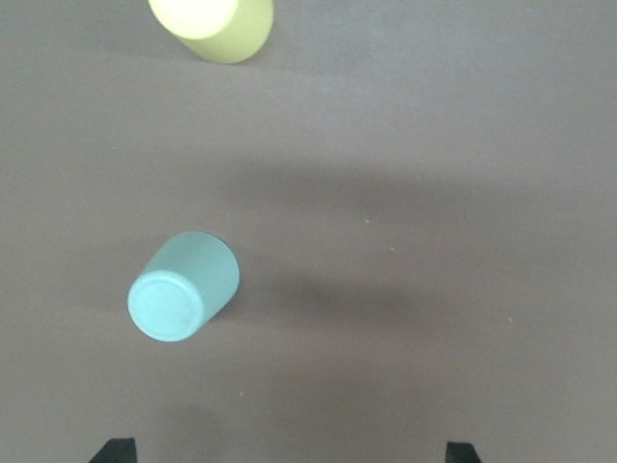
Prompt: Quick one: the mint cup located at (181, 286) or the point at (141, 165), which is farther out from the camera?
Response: That's the point at (141, 165).

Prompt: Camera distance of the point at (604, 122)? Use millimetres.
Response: Roughly 403 mm.

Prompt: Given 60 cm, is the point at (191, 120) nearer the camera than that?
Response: yes

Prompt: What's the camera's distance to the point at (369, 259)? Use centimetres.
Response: Close to 44.6 cm.

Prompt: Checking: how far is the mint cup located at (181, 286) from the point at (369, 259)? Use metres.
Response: Around 0.160 m.

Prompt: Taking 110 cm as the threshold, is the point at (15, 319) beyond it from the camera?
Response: no

